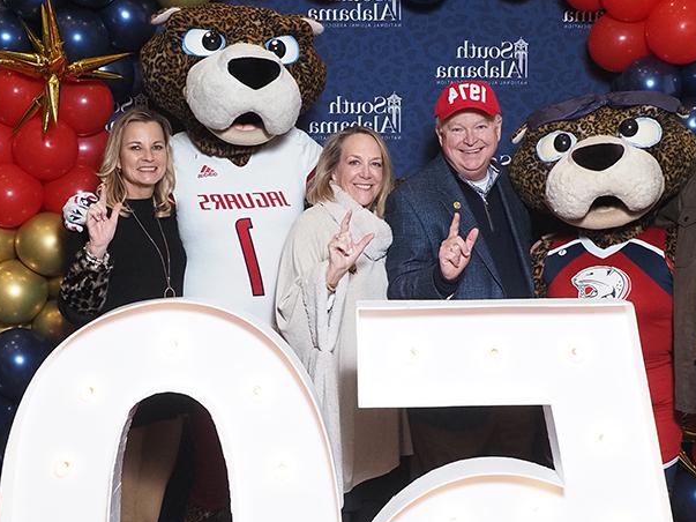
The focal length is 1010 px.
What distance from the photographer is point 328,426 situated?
2663 mm

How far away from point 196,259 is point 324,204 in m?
0.42

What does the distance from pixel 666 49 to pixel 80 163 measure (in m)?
1.80

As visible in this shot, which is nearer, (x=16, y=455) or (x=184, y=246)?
(x=16, y=455)

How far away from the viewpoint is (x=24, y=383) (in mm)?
2884

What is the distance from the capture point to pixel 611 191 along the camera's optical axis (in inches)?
109

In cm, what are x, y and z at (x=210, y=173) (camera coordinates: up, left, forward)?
(25, 40, 297)

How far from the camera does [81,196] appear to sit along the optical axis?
8.98 ft

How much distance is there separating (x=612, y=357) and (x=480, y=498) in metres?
0.38

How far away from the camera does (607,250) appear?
9.58 feet

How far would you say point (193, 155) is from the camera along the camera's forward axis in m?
3.00

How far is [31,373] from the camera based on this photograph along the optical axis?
2870 millimetres

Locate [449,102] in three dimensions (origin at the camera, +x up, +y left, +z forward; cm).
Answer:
(45, -29, 287)

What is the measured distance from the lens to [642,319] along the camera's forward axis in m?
2.85

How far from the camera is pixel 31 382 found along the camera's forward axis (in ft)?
6.49

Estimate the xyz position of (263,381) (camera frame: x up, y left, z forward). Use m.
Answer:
(-0.24, 0.16, 1.98)

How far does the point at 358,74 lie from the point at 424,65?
23cm

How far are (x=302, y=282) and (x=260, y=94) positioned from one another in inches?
22.0

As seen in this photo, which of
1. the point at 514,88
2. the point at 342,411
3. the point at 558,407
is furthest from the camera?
the point at 514,88

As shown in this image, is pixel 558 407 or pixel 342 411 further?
pixel 342 411

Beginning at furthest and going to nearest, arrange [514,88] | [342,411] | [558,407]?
[514,88] > [342,411] > [558,407]

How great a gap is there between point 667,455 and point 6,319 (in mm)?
1953

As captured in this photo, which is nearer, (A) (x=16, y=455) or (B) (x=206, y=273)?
(A) (x=16, y=455)
